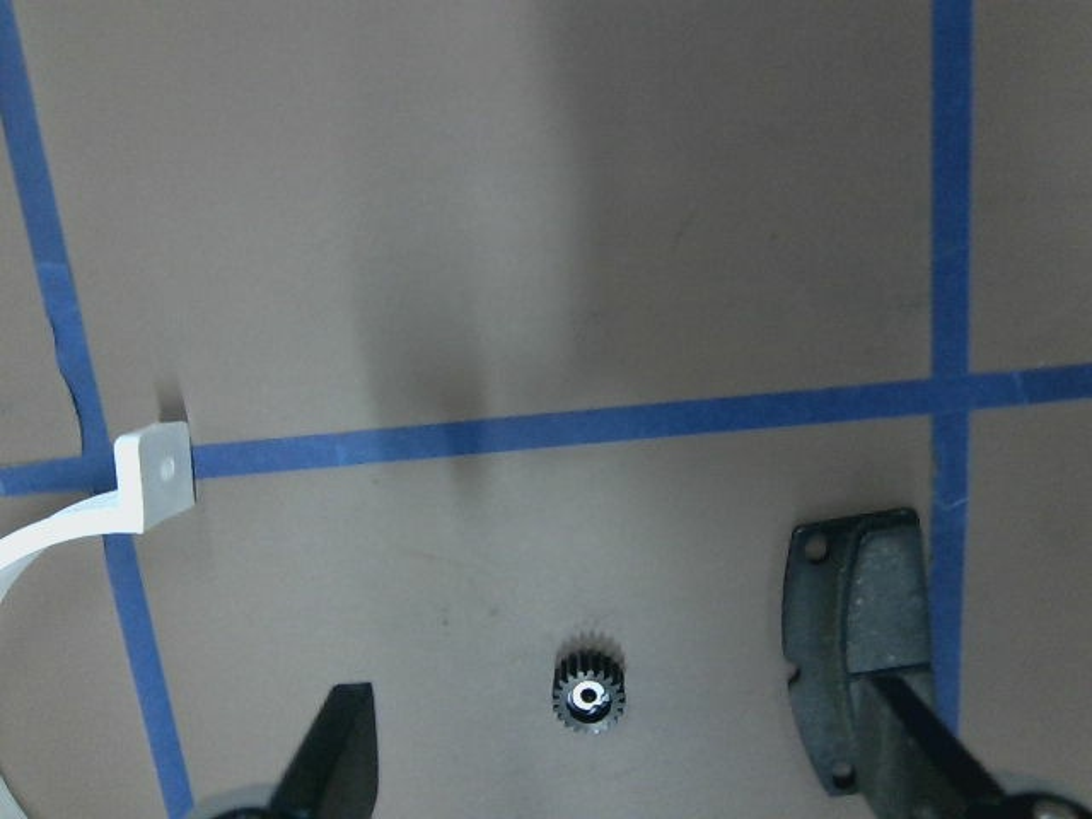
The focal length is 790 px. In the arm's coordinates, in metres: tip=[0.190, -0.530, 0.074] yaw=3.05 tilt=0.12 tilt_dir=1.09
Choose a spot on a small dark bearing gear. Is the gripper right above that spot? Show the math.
Small dark bearing gear: pixel (589, 683)
Spot straight below the gripper: (604, 555)
Gap right in the picture: about -0.005 m
Gap up in the picture: about -0.041 m
Picture right, in the arm's axes = (cos(yaw), sin(yaw)) = (cos(3.05), sin(3.05)) = (-0.996, 0.091)
Picture up, in the arm's axes = (-sin(yaw), cos(yaw)) = (-0.091, -0.996)
Move = gap right * picture right + gap up * picture up = -0.005 * (-0.996, 0.091) + (-0.041) * (-0.091, -0.996) = (0.009, 0.040) m
Target = tip + move = (0.190, -0.530) + (0.009, 0.040) = (0.199, -0.490) m
Distance to move = sqrt(0.009^2 + 0.040^2) = 0.041 m
Lined up (within 0.02 m)? 0.041 >= 0.02, so no
